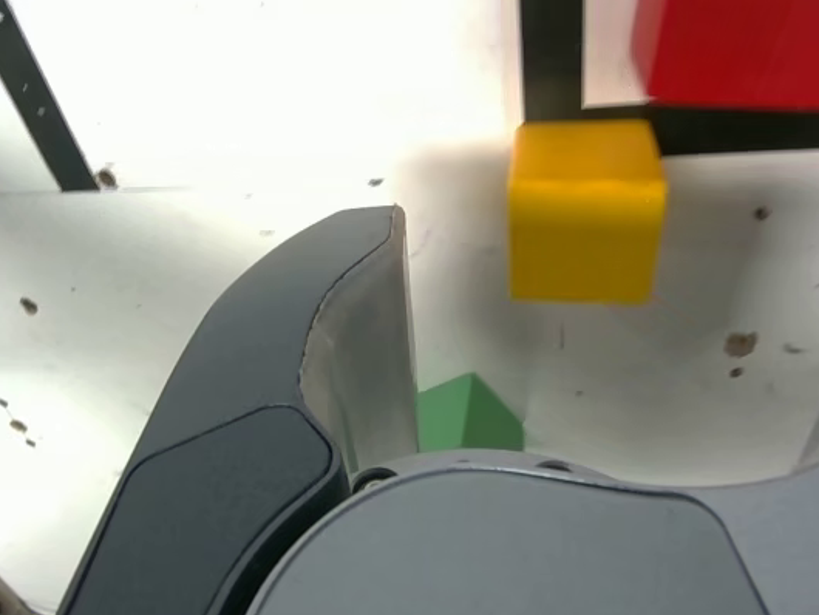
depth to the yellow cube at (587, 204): 154 mm
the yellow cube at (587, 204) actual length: 56 mm
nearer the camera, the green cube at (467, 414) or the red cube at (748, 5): The red cube
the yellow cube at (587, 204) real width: 39 mm
